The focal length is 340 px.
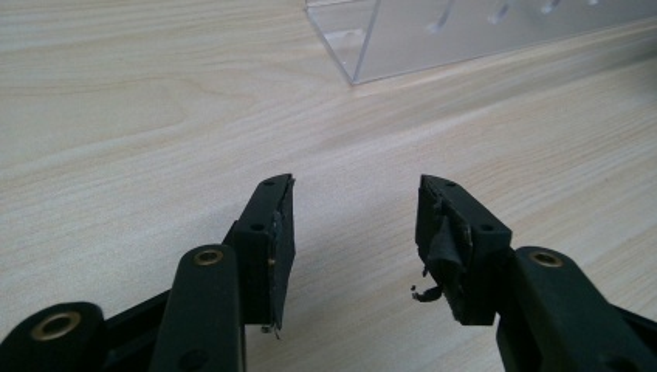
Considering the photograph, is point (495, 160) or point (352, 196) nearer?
point (352, 196)

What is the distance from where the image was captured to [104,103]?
146 mm

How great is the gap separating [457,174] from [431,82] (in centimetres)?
5.8

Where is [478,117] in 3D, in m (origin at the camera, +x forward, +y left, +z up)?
(0.177, -0.079, 0.037)

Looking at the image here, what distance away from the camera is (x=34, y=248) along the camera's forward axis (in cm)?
11.4

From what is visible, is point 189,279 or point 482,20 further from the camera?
point 482,20

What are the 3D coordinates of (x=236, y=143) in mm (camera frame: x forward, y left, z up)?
(146, 40, 19)

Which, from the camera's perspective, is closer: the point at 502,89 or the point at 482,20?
the point at 482,20

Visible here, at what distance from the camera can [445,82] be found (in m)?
0.18

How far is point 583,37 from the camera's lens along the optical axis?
0.744 ft

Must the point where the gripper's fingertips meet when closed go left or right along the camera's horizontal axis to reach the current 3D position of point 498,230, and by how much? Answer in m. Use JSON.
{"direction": "right", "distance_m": 0.027}

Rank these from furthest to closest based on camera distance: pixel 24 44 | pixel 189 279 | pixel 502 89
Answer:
pixel 502 89 > pixel 24 44 > pixel 189 279

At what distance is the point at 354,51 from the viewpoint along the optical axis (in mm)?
184

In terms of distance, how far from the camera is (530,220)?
5.93 inches

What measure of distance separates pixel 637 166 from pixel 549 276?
0.560 ft

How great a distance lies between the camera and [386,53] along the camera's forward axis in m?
0.16

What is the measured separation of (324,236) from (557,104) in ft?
0.52

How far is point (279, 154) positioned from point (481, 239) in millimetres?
96

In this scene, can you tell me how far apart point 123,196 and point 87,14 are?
0.11 meters

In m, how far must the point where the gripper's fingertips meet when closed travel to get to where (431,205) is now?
0.03

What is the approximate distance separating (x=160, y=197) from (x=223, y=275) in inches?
3.17

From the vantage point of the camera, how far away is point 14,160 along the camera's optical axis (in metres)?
0.13

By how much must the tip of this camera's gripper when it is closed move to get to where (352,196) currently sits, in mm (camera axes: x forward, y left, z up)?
(29, -1, 3)

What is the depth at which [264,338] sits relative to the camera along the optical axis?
0.11 m

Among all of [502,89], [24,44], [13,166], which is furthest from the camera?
[502,89]

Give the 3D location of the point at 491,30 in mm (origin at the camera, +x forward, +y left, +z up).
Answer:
(177, -86, 83)

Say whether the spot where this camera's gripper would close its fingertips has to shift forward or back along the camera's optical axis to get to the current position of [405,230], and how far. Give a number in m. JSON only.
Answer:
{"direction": "forward", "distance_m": 0.025}
